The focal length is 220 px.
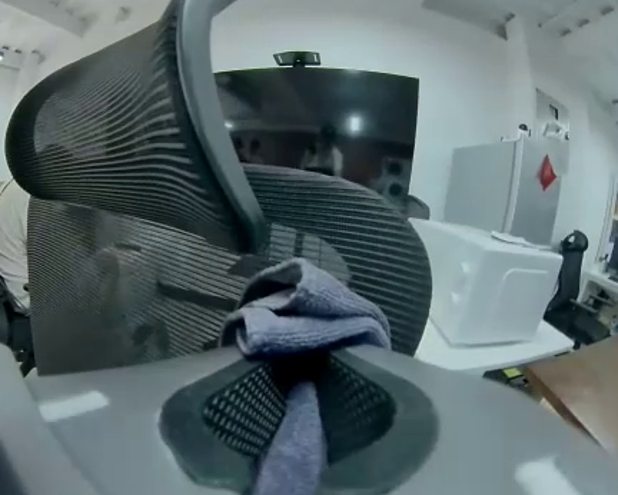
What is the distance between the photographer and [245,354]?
8.1cm

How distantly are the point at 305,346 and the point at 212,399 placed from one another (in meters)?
0.041

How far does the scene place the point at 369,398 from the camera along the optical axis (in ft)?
0.222

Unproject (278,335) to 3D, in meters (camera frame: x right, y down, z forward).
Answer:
(-0.012, 0.035, 0.084)

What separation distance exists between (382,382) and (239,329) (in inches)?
2.28

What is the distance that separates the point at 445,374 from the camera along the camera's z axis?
0.212 feet

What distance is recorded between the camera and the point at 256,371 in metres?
0.077

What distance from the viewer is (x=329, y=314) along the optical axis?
0.094m

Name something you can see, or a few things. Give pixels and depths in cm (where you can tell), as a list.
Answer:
- mesh headrest [110, 112]
- dark screen [316, 118]
- grey-blue cloth [306, 304]: 9.0 cm

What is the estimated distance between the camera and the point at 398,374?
0.068 meters

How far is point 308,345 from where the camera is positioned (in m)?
0.087

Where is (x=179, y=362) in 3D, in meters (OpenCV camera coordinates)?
(-0.048, 0.044, 0.070)

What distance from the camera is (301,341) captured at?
0.086 meters

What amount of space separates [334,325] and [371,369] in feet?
0.081

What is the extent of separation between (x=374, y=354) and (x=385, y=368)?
13 millimetres
